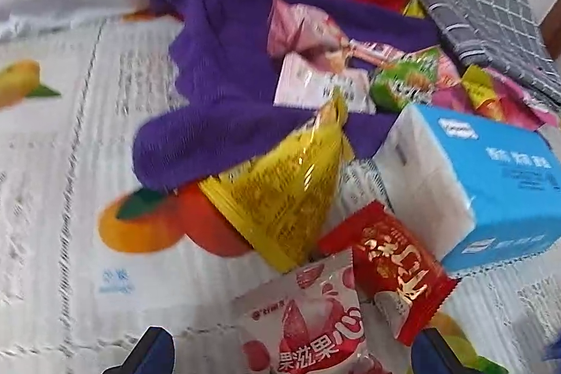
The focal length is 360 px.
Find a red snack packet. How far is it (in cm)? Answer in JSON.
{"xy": [397, 273], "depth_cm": 16.9}
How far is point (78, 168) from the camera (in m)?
0.169
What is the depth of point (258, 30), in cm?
28.4
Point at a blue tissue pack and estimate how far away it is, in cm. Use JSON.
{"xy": [484, 192], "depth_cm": 16.6}
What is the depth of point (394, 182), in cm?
21.5
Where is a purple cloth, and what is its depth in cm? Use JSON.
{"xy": [230, 122], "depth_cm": 17.4}
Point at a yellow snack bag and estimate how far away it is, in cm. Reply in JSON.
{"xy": [275, 197], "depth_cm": 16.6}
